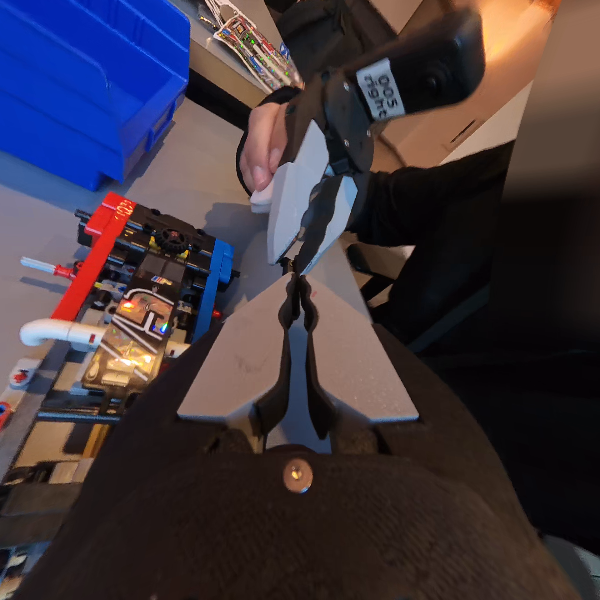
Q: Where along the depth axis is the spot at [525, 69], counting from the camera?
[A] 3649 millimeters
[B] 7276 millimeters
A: A
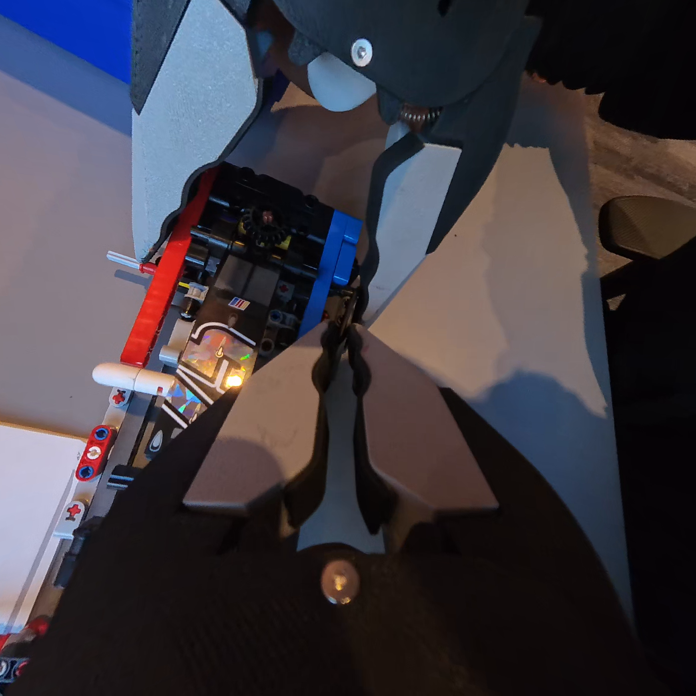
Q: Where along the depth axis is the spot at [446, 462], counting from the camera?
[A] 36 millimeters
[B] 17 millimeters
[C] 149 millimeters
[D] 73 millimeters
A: D
